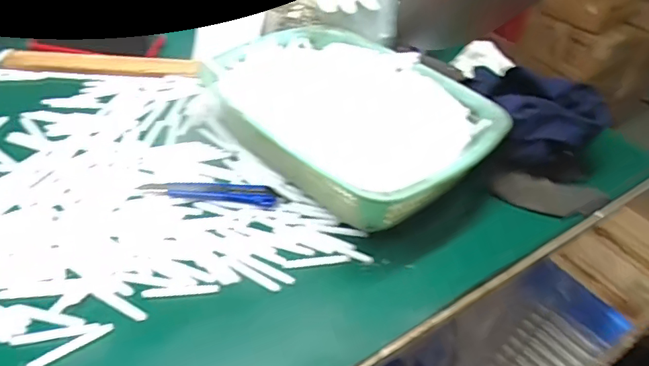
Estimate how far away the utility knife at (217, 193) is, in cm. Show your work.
Edges: (142, 185), (277, 199)
Physical size across the line of sight ≈ 13.8 cm
Apparent size = sqrt((277 - 142)^2 + (199 - 185)^2) = 136 px
Focal length ≈ 510 px
Depth = focal length * physical size / apparent size = 510 * 13.8 / 136 = 51.8 cm
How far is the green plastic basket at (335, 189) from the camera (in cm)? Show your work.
Edges: (255, 37), (453, 186)
Physical size across the line of sight ≈ 27.3 cm
Apparent size = sqrt((453 - 255)^2 + (186 - 37)^2) = 248 px
Depth = focal length * physical size / apparent size = 510 * 27.3 / 248 = 56.1 cm
